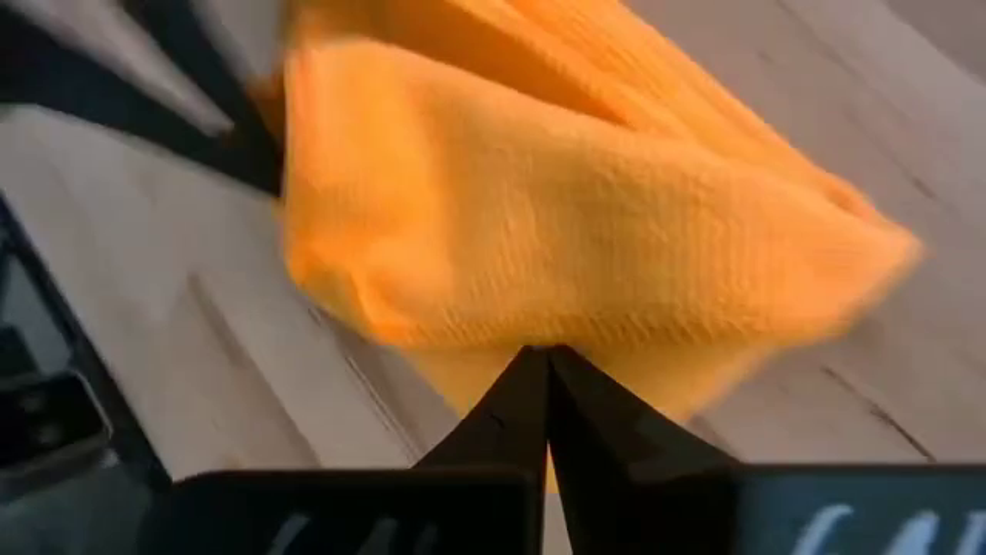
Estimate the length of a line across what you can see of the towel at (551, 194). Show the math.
True size ≈ 10.3 cm
Opposite edges: (416, 366), (671, 43)
Apparent size = √((671 - 416)² + (366 - 43)²) = 412 px
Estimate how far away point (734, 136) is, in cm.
11.3
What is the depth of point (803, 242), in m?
0.10
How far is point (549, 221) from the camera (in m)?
0.12
